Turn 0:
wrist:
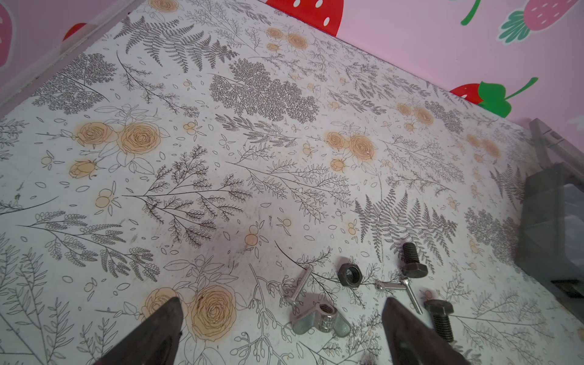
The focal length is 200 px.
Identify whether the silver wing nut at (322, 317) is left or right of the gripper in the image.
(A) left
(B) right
B
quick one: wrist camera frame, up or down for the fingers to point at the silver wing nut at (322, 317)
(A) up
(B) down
B
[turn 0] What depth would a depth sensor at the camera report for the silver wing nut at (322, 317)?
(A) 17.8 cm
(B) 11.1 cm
A
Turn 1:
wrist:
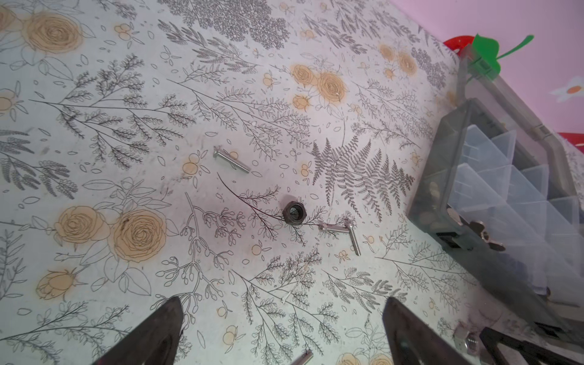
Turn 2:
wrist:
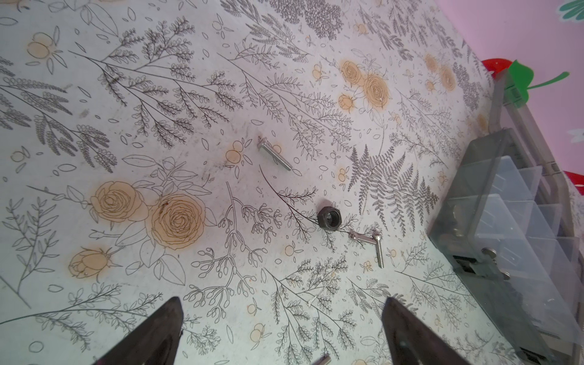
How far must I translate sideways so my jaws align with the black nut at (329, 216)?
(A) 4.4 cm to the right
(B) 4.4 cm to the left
A
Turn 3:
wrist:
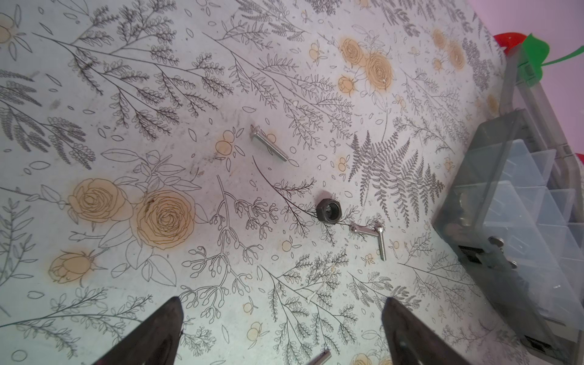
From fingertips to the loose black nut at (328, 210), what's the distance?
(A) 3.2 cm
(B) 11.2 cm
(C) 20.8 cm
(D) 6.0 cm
B
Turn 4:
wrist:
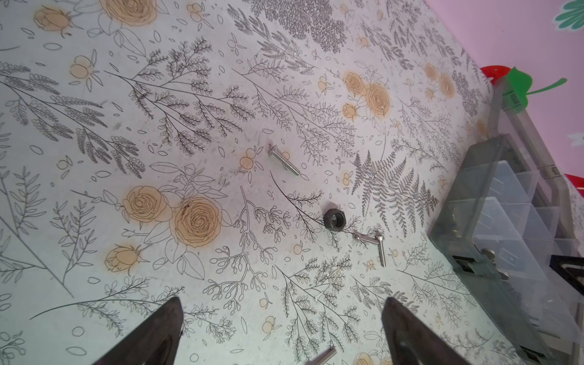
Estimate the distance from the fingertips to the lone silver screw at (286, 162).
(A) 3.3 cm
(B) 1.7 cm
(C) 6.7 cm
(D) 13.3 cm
D
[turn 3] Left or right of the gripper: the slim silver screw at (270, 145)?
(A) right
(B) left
B
